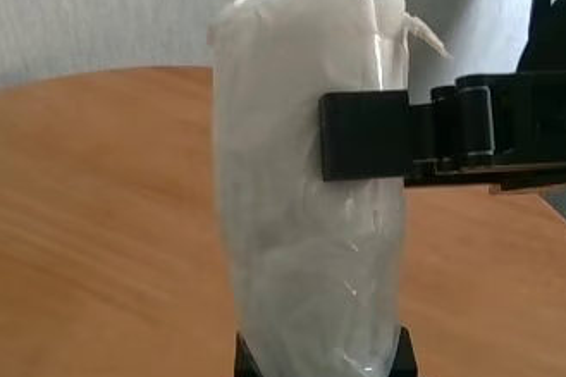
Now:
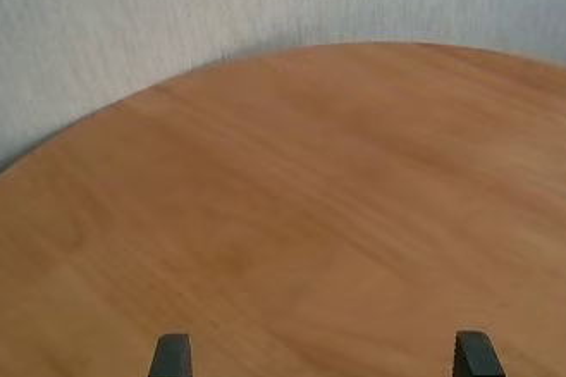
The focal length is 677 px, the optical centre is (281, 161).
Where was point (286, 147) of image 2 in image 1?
[15, 197]
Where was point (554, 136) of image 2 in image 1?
hidden
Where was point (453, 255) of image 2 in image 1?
[197, 287]
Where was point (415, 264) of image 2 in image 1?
[160, 303]
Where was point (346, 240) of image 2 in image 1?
[86, 290]
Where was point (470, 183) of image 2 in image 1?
[210, 208]
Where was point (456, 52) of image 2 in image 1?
[189, 73]
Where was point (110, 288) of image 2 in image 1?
out of view
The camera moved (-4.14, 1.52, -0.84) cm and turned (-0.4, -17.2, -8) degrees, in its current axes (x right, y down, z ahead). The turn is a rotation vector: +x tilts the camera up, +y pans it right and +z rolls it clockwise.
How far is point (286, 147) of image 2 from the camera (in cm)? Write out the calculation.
Same point in image 1: (15, 197)
Lens distortion: small
Corrected for the turn = (15, 197) rotated by (0.4, 17.2, 8) degrees = (228, 169)
Parallax in x = 228 - 286 = -58 px
Pixels from centre = 228 - 281 = -53 px
Depth = (focal length · move right - pixels from centre · move ahead) / parallax = (677 · (-4.14) - (-53) · (-0.84)) / (-58) = (-2802.78 - 44.52) / (-58) = -2847.3 / (-58) = 49.1 cm
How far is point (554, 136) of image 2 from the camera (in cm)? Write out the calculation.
Same point in image 1: hidden, so can't triangulate
Estimated depth ≈ 45.5 cm
